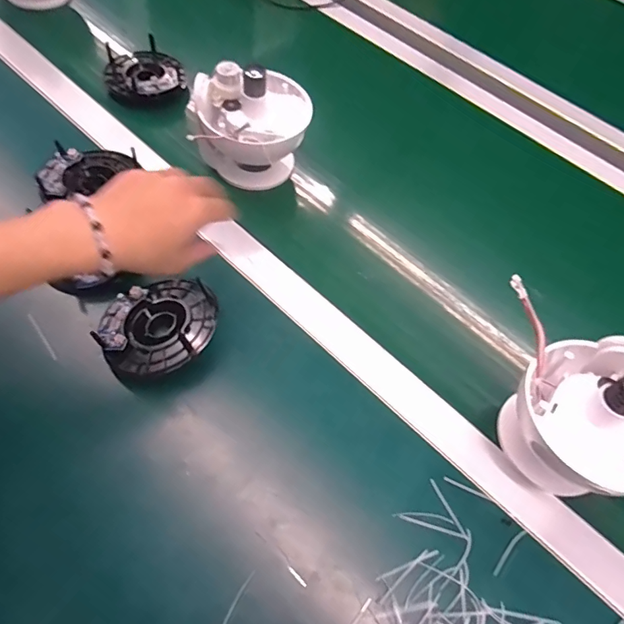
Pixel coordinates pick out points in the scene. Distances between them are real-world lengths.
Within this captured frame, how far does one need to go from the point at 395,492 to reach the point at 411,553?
1.74 inches

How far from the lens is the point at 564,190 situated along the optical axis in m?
0.978

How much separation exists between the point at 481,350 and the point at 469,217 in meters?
0.704

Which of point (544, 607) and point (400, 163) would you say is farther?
point (400, 163)

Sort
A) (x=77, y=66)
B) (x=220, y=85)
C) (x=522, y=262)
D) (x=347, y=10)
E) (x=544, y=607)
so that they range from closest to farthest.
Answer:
(x=544, y=607), (x=220, y=85), (x=347, y=10), (x=77, y=66), (x=522, y=262)

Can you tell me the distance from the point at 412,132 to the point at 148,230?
0.863 m

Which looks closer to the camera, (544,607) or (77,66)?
(544,607)

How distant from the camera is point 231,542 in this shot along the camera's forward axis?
33.4cm

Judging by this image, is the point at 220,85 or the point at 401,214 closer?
the point at 220,85

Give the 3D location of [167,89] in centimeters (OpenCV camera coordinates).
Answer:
(-18.3, -28.2, 59.1)

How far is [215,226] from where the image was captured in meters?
0.445

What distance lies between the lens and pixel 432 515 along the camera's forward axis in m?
0.360

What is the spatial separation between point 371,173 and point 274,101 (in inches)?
24.26

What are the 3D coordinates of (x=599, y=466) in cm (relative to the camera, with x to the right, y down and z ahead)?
(20.5, 11.1, 32.9)

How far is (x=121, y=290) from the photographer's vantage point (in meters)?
0.425

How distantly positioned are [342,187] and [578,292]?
57.6 centimetres

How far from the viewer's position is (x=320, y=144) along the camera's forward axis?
40.95 inches

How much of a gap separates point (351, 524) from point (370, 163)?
88.5 cm

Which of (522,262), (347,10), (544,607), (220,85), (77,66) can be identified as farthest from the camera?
(522,262)

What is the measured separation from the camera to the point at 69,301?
0.436 meters

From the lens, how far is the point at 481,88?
2.957ft

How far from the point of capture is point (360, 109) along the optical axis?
3.236ft

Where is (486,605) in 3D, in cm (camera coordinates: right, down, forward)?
(12.6, 21.1, 33.0)
